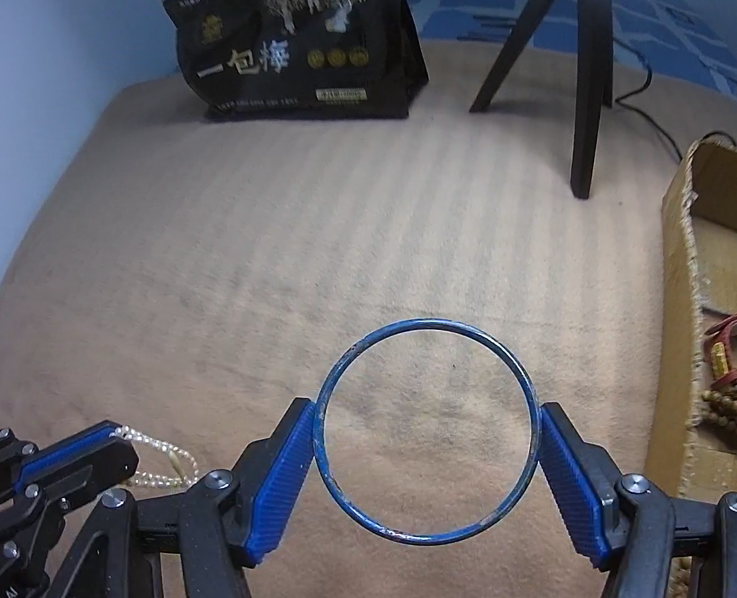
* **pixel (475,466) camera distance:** 6.3 in
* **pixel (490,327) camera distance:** 7.6 in
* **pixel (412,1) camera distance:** 19.0 in
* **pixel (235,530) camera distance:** 2.6 in
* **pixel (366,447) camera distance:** 7.0 in
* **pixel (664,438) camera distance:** 4.7 in
